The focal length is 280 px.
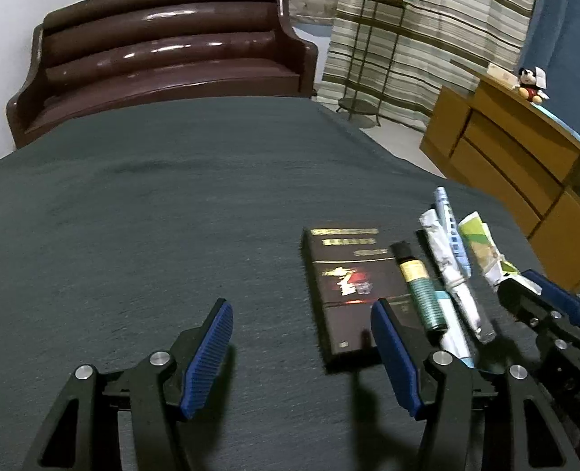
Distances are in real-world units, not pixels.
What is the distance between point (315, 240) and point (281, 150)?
18.1cm

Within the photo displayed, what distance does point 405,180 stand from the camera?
276 millimetres

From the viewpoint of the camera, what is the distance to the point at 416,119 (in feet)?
6.018

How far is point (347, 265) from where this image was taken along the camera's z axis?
0.537ft

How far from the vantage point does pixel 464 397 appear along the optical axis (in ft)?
0.169

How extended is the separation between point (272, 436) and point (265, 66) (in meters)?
1.858

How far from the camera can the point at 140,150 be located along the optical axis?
28.6cm

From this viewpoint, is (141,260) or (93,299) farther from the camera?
(141,260)

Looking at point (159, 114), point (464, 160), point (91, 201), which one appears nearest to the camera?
point (91, 201)

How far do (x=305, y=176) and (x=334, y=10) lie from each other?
7.106 feet

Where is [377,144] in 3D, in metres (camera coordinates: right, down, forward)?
(0.132, -0.140, 0.390)

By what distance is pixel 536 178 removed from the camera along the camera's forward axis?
814 millimetres

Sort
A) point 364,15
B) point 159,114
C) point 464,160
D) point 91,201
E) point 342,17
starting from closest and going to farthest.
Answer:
1. point 91,201
2. point 159,114
3. point 464,160
4. point 364,15
5. point 342,17

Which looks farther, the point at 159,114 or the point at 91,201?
the point at 159,114

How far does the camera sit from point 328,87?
1.976 meters

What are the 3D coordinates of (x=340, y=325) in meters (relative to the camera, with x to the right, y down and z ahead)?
(0.026, 0.047, 0.136)

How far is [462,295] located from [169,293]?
8.06 inches

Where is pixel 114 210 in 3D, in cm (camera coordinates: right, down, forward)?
(-14.9, -2.2, 20.0)

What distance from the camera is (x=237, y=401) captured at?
0.120m

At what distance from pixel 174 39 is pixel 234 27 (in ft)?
1.436

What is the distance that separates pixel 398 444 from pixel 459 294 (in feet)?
0.392

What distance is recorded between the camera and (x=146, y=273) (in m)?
0.165

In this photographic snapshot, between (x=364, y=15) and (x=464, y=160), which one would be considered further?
(x=364, y=15)
